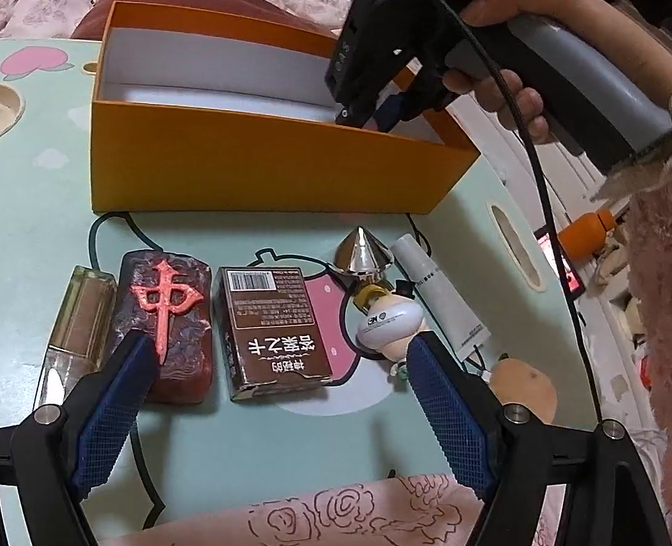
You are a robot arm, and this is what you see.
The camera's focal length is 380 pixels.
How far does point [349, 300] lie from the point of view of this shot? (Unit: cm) Roughly 21.0 cm.
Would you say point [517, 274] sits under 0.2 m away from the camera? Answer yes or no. No.
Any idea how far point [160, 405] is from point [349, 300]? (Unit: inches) Roughly 4.5 in.
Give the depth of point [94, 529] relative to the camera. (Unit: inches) Roughly 3.7 in.
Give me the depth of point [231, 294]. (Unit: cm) Roughly 15.4 cm.
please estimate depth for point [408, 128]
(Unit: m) Roughly 0.284 m.
